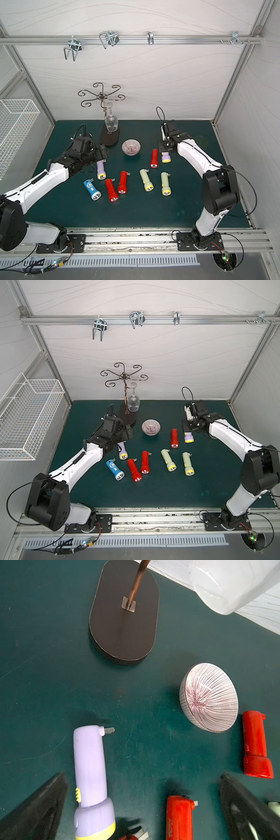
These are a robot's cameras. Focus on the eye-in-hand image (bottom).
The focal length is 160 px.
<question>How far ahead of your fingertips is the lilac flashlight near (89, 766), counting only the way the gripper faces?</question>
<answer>7.1 cm</answer>
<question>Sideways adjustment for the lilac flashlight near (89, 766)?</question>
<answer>Left by 6.6 cm</answer>
